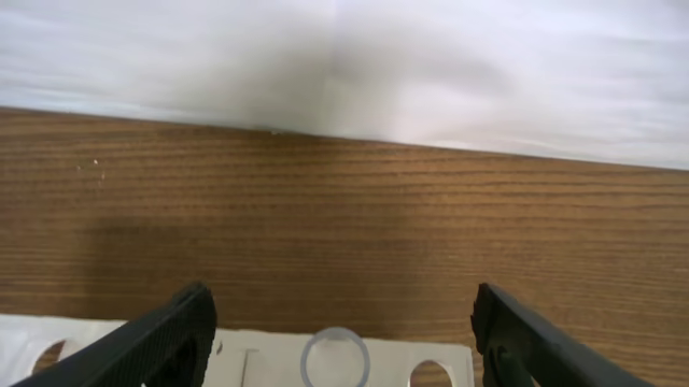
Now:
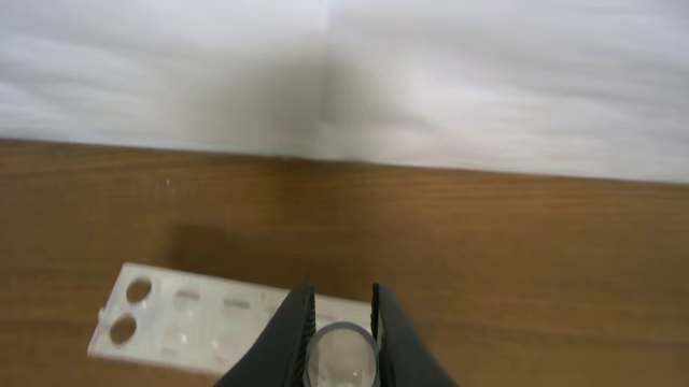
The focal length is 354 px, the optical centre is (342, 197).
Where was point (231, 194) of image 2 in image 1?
[192, 181]
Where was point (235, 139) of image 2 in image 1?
[200, 100]
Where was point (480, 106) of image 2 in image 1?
[582, 51]
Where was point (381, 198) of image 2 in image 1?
[413, 192]
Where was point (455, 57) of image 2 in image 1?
out of view
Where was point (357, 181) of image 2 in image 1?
[378, 167]
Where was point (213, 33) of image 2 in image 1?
out of view
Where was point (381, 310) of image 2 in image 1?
on the gripper
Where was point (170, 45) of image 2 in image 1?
out of view
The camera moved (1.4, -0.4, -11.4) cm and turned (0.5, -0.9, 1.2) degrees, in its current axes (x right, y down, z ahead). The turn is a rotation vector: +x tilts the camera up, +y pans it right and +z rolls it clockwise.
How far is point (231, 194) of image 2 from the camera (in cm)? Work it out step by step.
Match in image 1: (192, 181)
Lens distortion: small
Without the rotation = (192, 181) rotated by (-0.5, 0.9, -1.2) degrees = (198, 187)
Parallax in x = 198 − 231 = -33 px
Pixels from centre = 198 − 342 = -144 px
Depth = (focal length × move right − pixels from centre × move ahead) ÷ parallax = (354 × 1.4 − (-144) × (-11.4)) ÷ (-33) = (495.6 − 1641.6) ÷ (-33) = -1146 ÷ (-33) = 34.7 cm
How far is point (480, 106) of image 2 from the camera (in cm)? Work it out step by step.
Match in image 1: (582, 51)
Lens distortion: small
Without the rotation = (582, 51) rotated by (-0.5, 0.9, -1.2) degrees = (586, 48)
Parallax in x = 586 − 480 = 106 px
Pixels from centre = 586 − 342 = 244 px
Depth = (focal length × move right − pixels from centre × move ahead) ÷ parallax = (354 × 1.4 − 244 × (-11.4)) ÷ 106 = (495.6 − (-2781.6)) ÷ 106 = 3277.2 ÷ 106 = 30.9 cm
